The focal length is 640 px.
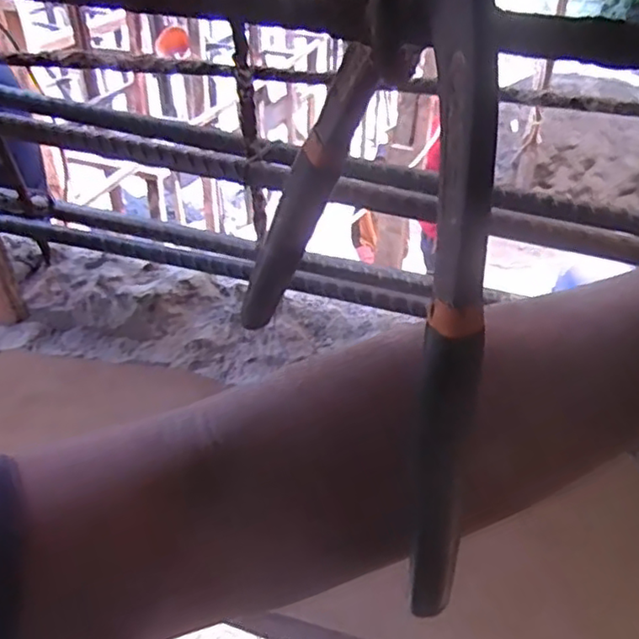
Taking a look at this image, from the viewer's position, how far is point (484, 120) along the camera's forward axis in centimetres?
13.1

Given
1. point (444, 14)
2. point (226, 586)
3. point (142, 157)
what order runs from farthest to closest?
point (142, 157)
point (226, 586)
point (444, 14)

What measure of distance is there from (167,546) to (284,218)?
0.380 ft

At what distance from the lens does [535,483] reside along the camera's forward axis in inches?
8.74

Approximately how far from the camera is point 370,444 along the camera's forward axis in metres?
0.208

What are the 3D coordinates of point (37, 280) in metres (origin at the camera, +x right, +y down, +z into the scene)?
(-0.183, -0.026, 0.433)

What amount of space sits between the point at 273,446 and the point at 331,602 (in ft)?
1.041

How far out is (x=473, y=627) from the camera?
0.445m

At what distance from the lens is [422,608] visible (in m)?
0.208

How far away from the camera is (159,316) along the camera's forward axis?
0.403 meters

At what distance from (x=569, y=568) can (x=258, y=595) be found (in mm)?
239

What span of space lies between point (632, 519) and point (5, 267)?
375 millimetres

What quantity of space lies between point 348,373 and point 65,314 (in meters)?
0.272

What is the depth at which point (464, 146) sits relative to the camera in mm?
135

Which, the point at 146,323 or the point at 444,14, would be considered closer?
the point at 444,14

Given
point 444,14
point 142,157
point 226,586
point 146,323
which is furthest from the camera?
point 146,323

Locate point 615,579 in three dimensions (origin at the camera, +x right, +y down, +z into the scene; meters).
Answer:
(0.179, 0.156, 0.374)

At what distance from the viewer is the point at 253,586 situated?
22.4 centimetres

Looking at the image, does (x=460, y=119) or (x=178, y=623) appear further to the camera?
(x=178, y=623)

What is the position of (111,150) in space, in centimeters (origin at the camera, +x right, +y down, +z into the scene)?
(-10.7, -8.9, 34.1)

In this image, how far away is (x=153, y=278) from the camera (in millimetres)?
415

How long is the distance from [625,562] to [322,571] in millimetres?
228

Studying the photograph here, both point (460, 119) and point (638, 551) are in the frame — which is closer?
point (460, 119)
